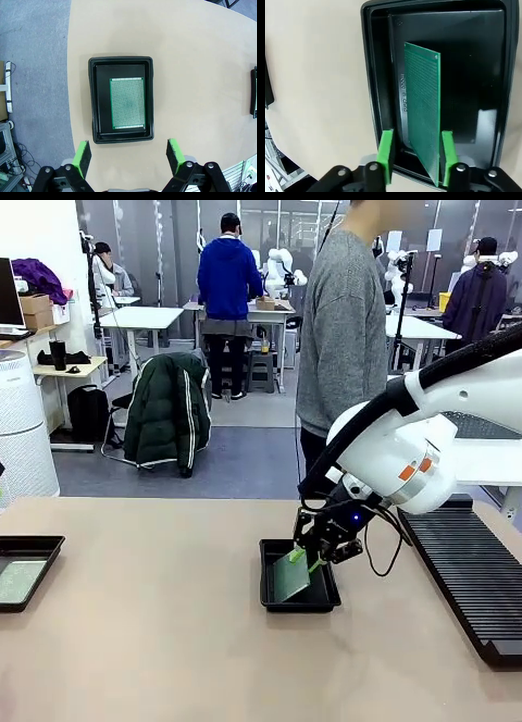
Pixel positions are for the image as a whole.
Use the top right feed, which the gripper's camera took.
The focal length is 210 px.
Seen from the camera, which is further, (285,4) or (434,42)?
(285,4)

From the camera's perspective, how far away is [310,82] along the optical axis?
0.346 meters

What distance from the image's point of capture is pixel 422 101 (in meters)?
0.182

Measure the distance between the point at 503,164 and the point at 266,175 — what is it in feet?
7.360

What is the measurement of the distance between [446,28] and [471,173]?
12.5cm

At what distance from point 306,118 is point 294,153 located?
21.4 centimetres

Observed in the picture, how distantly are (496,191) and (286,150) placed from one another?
0.649m

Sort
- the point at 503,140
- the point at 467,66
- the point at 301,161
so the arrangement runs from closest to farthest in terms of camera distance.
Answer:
the point at 503,140, the point at 467,66, the point at 301,161

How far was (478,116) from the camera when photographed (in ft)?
0.597

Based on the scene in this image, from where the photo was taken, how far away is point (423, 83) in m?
0.172

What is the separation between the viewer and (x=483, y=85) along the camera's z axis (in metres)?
0.169

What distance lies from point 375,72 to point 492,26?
118 mm

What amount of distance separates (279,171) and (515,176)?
85.82 inches

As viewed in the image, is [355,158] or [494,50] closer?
[494,50]

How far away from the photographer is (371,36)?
0.639 ft

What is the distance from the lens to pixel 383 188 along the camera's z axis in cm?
8.9

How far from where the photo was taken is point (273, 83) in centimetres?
47.4

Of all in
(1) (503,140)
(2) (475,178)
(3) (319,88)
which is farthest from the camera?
(3) (319,88)

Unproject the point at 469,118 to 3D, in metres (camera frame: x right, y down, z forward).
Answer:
(0.072, 0.022, 0.188)

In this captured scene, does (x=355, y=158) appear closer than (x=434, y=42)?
No

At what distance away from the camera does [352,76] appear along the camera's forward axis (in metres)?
0.271

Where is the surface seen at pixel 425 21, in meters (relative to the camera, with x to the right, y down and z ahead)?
(0.029, -0.069, 0.183)

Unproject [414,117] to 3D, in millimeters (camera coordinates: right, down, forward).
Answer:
(21, 22, 210)
